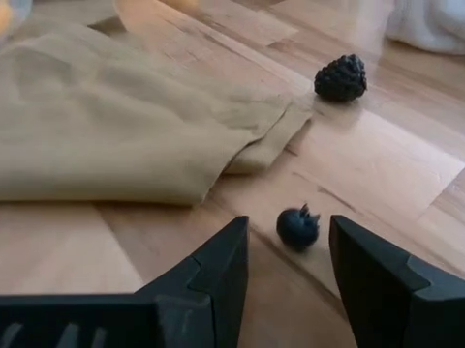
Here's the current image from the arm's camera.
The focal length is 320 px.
(1) left shift needed to align gripper with the dark blackberry near (340,77)?
Solution: no
(2) Could you estimate how far the small dark berry near (296,227) is from the fingertips of the gripper in centimetres?
Solution: 0.2 centimeters
(3) Looking through the gripper camera, what's the vertical distance between the gripper's aim line and the dark blackberry near (340,77) in centimetres?
Solution: up by 4.6 centimeters
(4) If we only count the gripper's forward direction, how far is the dark blackberry near (340,77) from the fingertips in centimetres?
Solution: 7.1 centimeters
